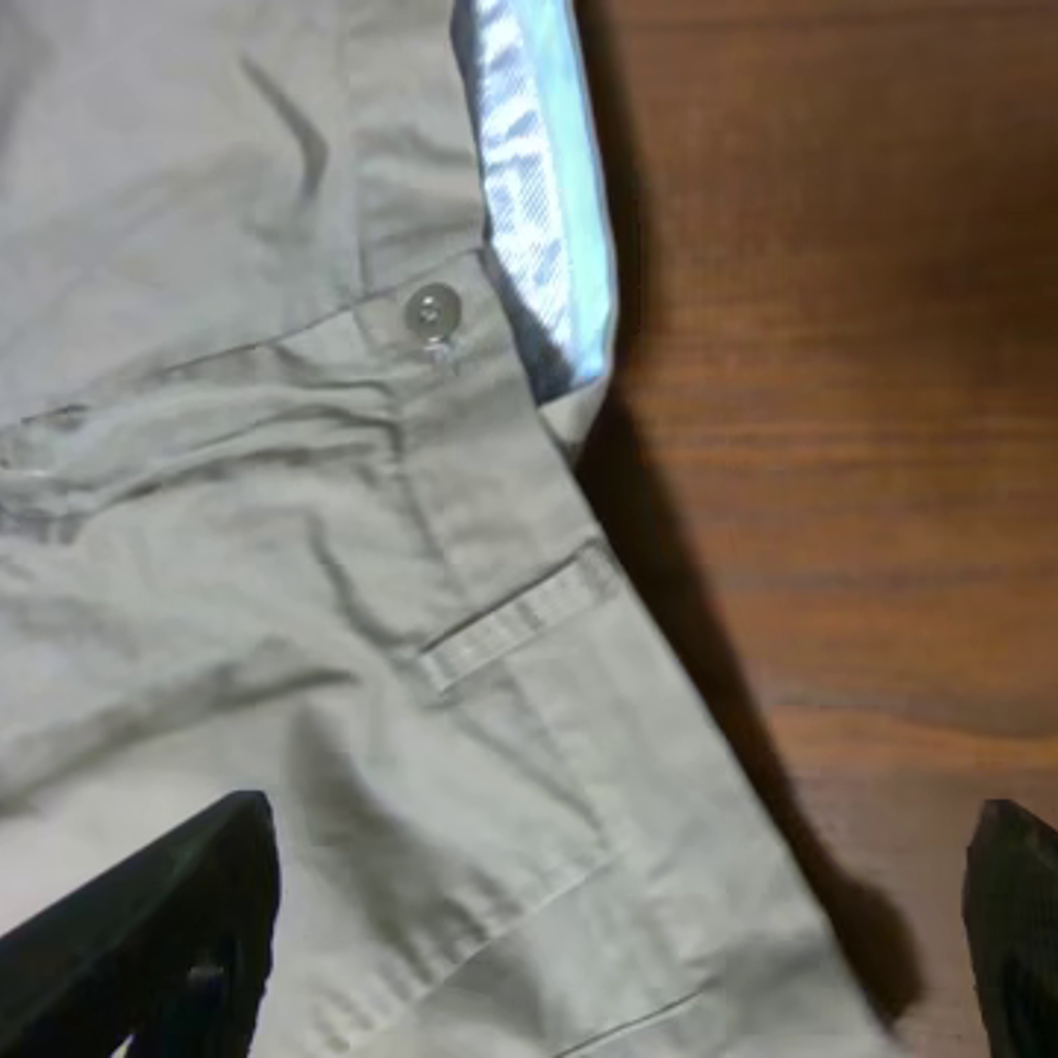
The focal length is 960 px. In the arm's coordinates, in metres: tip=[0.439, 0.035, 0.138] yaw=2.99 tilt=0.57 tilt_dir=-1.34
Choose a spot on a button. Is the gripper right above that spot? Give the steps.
Button: at (436, 310)
Where the gripper would land: (761, 725)
Offset right in the image ≈ -0.086 m
Offset up in the image ≈ 0.109 m
Image right, in the arm's axes = (cos(yaw), sin(yaw)) = (cos(2.99), sin(2.99)) = (-0.989, 0.151)
Image up, in the arm's axes = (-sin(yaw), cos(yaw)) = (-0.151, -0.989)
Move = offset right × image right + offset up × image up = -0.086 × (-0.989, 0.151) + 0.109 × (-0.151, -0.989) = (0.069, -0.121) m
New position = tip + move = (0.439, 0.035) + (0.069, -0.121) = (0.508, -0.086) m
Distance to move = √(0.069² + (-0.121)²) = 0.139 m
Lined up (within 0.02 m)? 0.139 ≥ 0.02, so no
